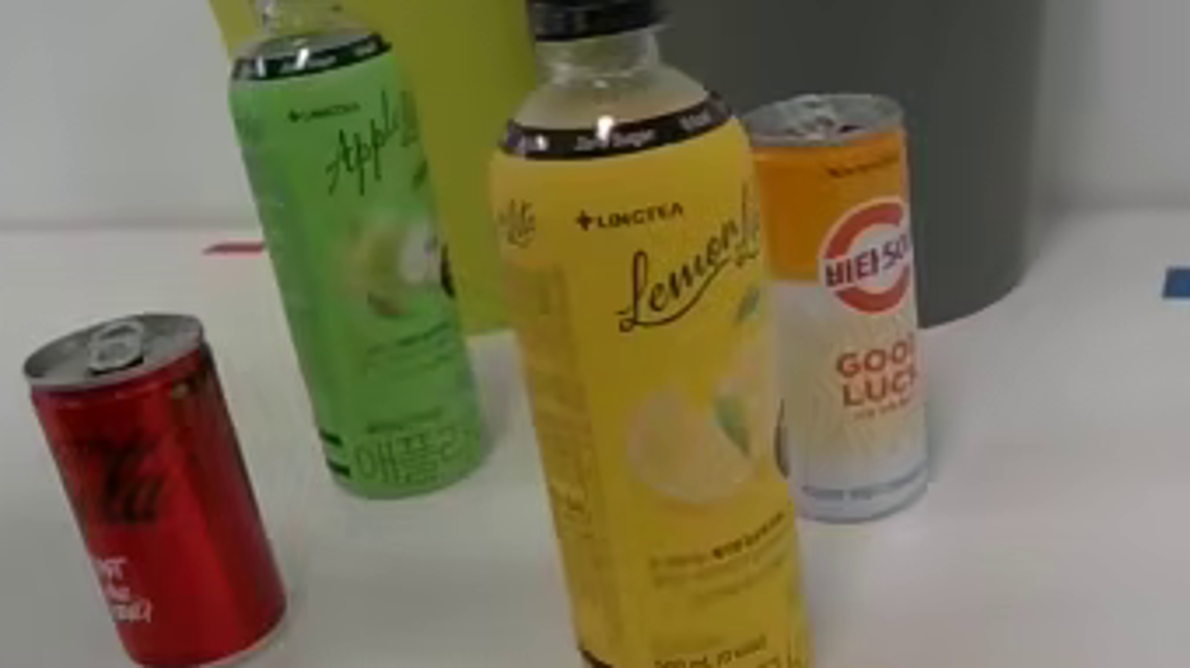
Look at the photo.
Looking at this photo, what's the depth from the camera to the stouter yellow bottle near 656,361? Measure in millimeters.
316mm.

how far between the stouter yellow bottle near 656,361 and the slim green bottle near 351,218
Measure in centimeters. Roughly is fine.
20cm.

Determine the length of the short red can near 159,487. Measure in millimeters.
112mm.

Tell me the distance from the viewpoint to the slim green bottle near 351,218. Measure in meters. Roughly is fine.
0.48m.

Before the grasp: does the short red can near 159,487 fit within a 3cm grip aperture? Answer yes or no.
No.

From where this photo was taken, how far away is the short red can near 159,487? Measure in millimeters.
404mm.

